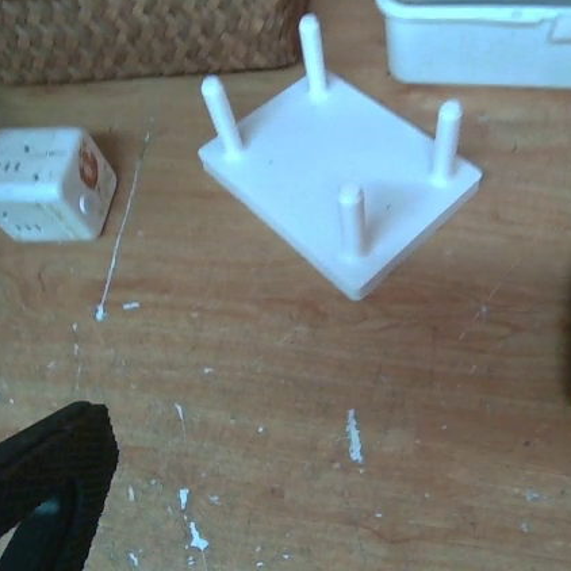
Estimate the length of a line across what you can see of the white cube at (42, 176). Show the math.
True span ≈ 7.3 cm
Edges: (42, 127), (42, 241)
Apparent span = 241 - 127 = 114 px
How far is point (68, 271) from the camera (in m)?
0.338
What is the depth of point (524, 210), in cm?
34.5
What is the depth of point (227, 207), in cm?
35.9
